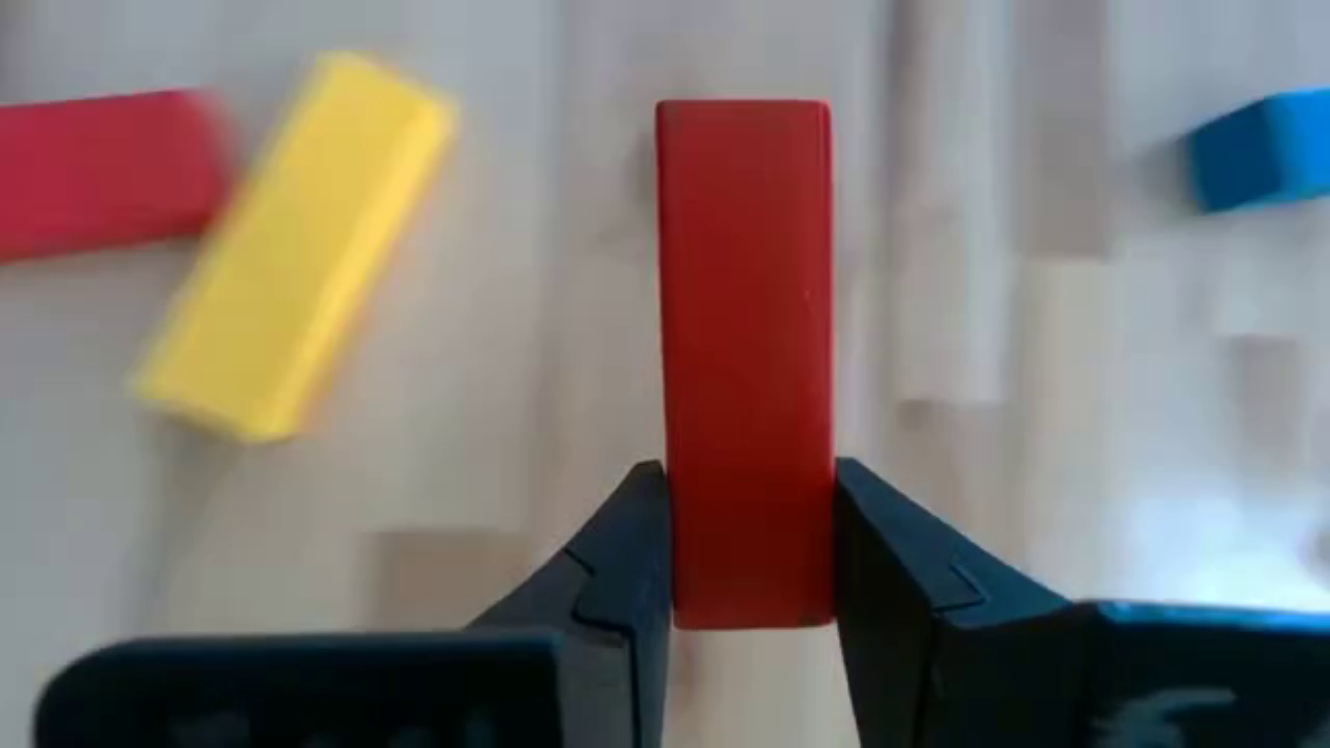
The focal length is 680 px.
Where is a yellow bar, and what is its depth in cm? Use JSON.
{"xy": [306, 229], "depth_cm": 15.0}
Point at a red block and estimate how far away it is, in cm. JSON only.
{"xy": [740, 148], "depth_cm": 9.0}
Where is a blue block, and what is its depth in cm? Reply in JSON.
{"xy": [1258, 152], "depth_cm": 20.8}
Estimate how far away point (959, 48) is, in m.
0.213
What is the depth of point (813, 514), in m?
0.093
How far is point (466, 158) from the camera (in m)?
0.175
